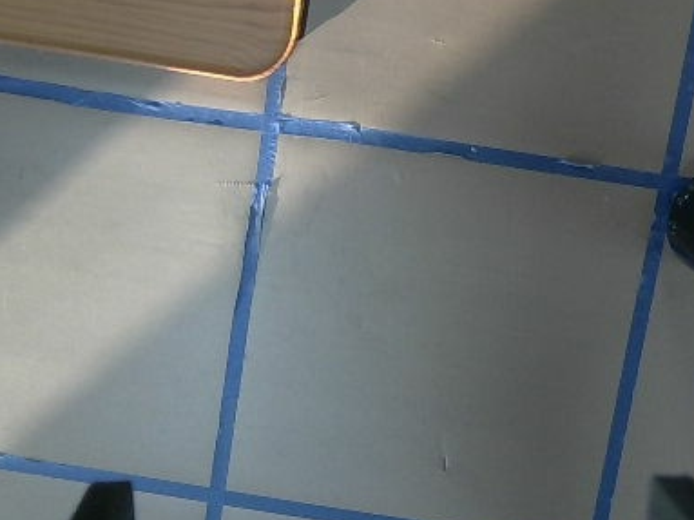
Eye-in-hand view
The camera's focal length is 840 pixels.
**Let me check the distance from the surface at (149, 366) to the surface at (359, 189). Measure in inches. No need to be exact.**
7 in

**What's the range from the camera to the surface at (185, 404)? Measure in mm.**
531 mm

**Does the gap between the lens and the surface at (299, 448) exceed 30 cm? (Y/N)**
Y

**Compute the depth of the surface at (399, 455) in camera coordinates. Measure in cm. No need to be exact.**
54 cm

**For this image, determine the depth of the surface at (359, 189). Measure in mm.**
506 mm

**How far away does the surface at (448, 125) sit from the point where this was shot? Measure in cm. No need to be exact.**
50 cm

